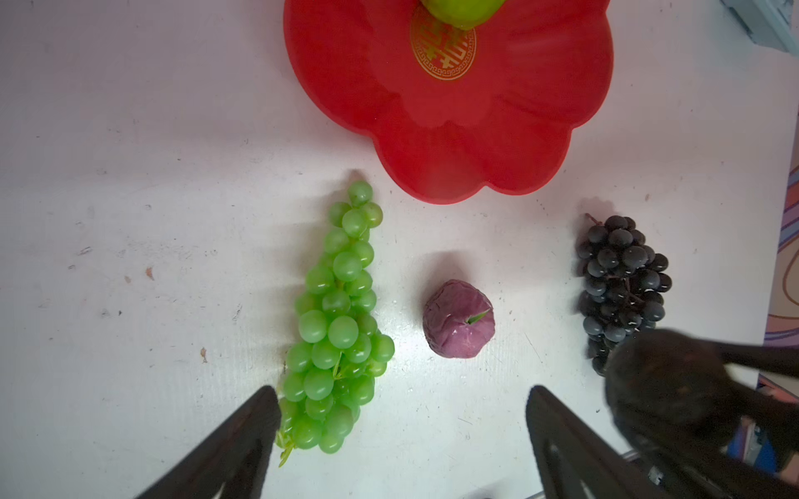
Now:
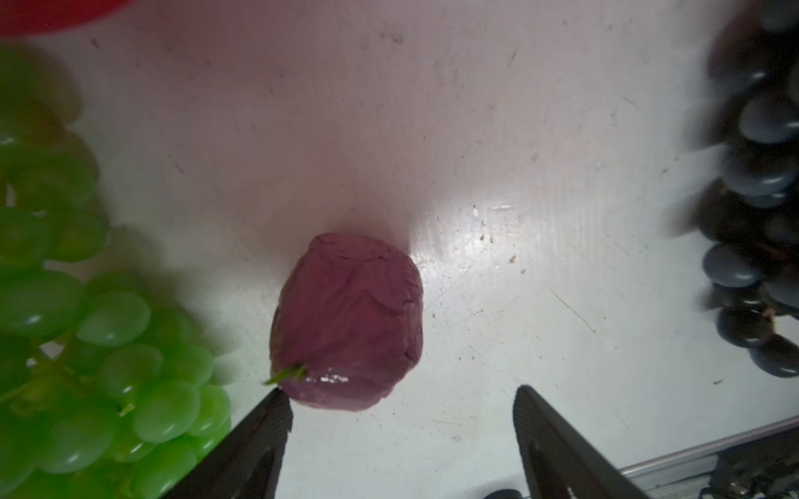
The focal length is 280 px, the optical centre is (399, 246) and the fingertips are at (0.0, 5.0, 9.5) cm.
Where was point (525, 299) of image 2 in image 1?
[514, 335]
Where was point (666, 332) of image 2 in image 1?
[572, 369]
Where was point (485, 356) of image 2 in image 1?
[492, 370]
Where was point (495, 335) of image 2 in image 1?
[498, 356]
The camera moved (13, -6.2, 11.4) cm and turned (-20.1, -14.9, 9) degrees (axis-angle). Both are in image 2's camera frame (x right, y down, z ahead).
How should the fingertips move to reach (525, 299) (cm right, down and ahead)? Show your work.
Same point in image 1: (514, 335)
Lens distortion: small
With the camera's turn undone = (514, 335) rotated by (20.1, 14.9, -9) degrees = (612, 212)
Shift in x = 612 − 525 = 87 px
Pixels from centre = 612 − 399 = 213 px
Depth = (focal length × move right − pixels from centre × move ahead) ÷ shift = (280 × 13 − 213 × 11.4) ÷ 87 = (3640 − 2428.2) ÷ 87 = 1211.8 ÷ 87 = 13.9 cm
Right of the camera = (x − centre x) × depth ÷ focal length = (525 − 399) × 13.9 ÷ 280 = 6.3 cm
Down from the camera = (y − centre y) × depth ÷ focal length = (299 − 246) × 13.9 ÷ 280 = 2.6 cm
Offset = (right, down, depth) − fingertips = (6.3, 2.6, 13.9) − (0.0, 5.0, 9.5) = (6.3, -2.4, 4.4) cm
Would closing now pinch that exact spot? no
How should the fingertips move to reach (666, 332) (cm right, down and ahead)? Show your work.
Same point in image 1: (572, 369)
Lens distortion: small, but non-square pixels can throw off triangulation
Estimated depth ≈ 16.7 cm
Right of the camera ≈ 15.9 cm
Down from the camera ≈ 4.9 cm
Offset = (right, down, depth) − fingertips = (15.9, 4.9, 16.7) − (0.0, 5.0, 9.5) = (15.9, -0.1, 7.2) cm
Would closing now pinch that exact spot? no
